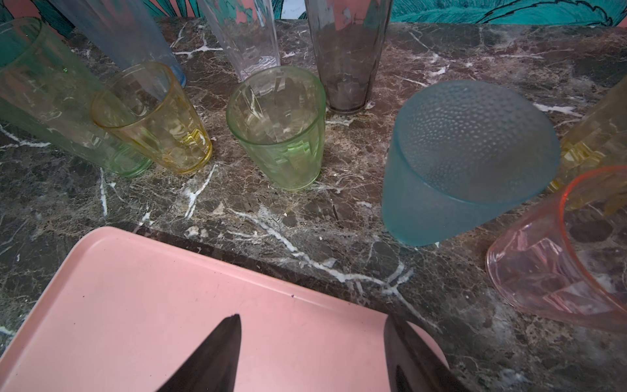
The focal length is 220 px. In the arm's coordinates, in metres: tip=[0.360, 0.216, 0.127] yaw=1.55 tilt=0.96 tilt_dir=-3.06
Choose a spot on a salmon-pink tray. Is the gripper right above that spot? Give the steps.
Salmon-pink tray: at (136, 298)
Spot straight below the gripper: (327, 327)
Offset right in the image ≈ -0.192 m
Offset up in the image ≈ 0.026 m
Image right, in the arm's axes = (cos(yaw), sin(yaw)) = (cos(1.55), sin(1.55)) = (0.021, 1.000)
Image up, in the arm's axes = (-sin(yaw), cos(yaw)) = (-1.000, 0.021)
Move = offset right × image right + offset up × image up = -0.192 × (0.021, 1.000) + 0.026 × (-1.000, 0.021) = (-0.030, -0.191) m
New position = tip + move = (0.360, 0.216) + (-0.030, -0.191) = (0.330, 0.025) m
Distance to move = √((-0.030)² + (-0.191)²) = 0.193 m
Lined up (within 0.02 m)? 0.193 ≥ 0.02, so no
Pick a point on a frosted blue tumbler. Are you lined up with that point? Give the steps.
Frosted blue tumbler: at (116, 23)
Spot straight below the gripper: (327, 327)
Offset right in the image ≈ -0.219 m
Offset up in the image ≈ 0.290 m
Image right, in the arm's axes = (cos(yaw), sin(yaw)) = (cos(1.55), sin(1.55)) = (0.021, 1.000)
Image up, in the arm's axes = (-sin(yaw), cos(yaw)) = (-1.000, 0.021)
Move = offset right × image right + offset up × image up = -0.219 × (0.021, 1.000) + 0.290 × (-1.000, 0.021) = (-0.295, -0.213) m
New position = tip + move = (0.360, 0.216) + (-0.295, -0.213) = (0.065, 0.003) m
Distance to move = √((-0.295)² + (-0.213)²) = 0.364 m
Lined up (within 0.02 m)? 0.364 ≥ 0.02, so no
